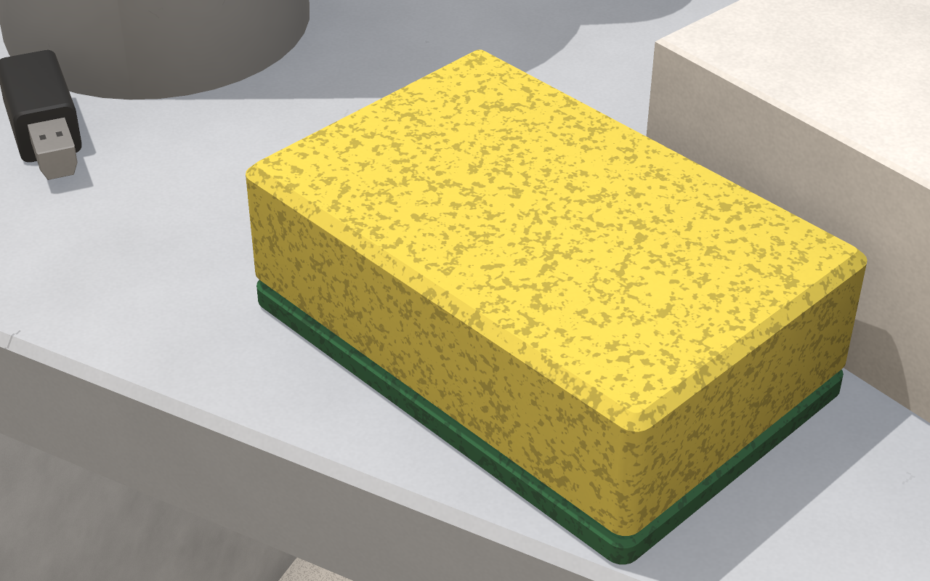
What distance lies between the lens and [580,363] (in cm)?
25.5

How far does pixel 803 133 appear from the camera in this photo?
0.937 ft

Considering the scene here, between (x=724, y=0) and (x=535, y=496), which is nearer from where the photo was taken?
(x=535, y=496)

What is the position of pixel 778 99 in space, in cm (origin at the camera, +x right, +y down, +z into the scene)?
(5.6, -3.4, 28.8)

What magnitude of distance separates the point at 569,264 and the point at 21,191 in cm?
13.5

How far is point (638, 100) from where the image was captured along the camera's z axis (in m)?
0.376

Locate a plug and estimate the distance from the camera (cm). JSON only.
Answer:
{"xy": [41, 112], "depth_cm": 34.8}

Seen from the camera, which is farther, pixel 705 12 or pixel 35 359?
pixel 705 12

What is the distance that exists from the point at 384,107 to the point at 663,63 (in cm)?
5.4

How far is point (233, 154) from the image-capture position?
1.175 feet

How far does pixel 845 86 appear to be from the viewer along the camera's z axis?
292 mm

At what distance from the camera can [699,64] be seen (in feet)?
0.980

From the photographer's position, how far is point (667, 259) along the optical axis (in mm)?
276

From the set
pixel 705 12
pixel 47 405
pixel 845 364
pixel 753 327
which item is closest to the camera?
pixel 753 327

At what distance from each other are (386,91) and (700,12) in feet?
0.284

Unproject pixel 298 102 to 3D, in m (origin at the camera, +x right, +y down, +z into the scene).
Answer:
(-0.039, -0.044, 0.375)

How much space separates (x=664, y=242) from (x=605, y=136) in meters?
0.033

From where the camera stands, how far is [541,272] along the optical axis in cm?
27.3
